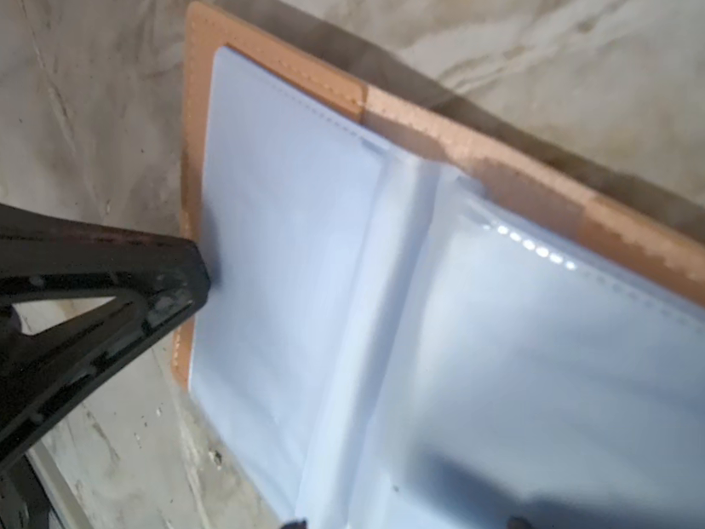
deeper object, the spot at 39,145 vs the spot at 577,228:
the spot at 39,145
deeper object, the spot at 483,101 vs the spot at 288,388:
the spot at 288,388
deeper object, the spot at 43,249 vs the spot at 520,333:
the spot at 43,249
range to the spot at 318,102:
4 in
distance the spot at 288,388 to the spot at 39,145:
7 in
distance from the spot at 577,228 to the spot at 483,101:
1 in
